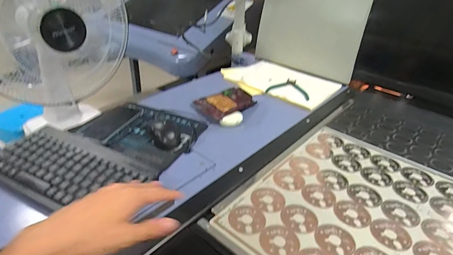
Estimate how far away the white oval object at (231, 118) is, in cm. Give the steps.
Edge pixels: (220, 125), (243, 115)
Actual size ≈ 6.4 cm
Apparent size = √((243 - 220)² + (125 - 115)²) = 25 px
Focal length ≈ 290 px
Depth = focal length × actual size / apparent size = 290 × 6.4 / 25 = 74.2 cm
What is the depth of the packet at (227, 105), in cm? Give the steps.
Edge pixels: (200, 114), (250, 95)
Actual size ≈ 15.3 cm
Apparent size = √((250 - 200)² + (114 - 95)²) = 53 px
Depth = focal length × actual size / apparent size = 290 × 15.3 / 53 = 83.7 cm
